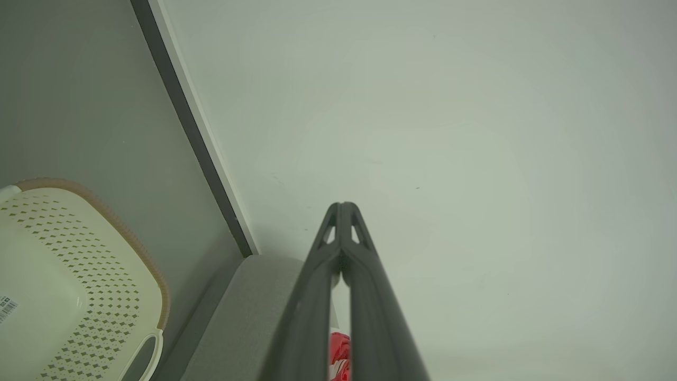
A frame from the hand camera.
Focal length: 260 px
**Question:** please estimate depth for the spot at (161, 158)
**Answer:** 0.595 m

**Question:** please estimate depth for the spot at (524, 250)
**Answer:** 0.739 m

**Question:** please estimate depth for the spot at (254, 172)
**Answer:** 0.693 m

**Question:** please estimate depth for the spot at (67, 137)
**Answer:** 0.397 m

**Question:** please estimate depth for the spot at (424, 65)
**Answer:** 0.528 m

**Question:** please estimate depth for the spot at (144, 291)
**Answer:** 0.405 m

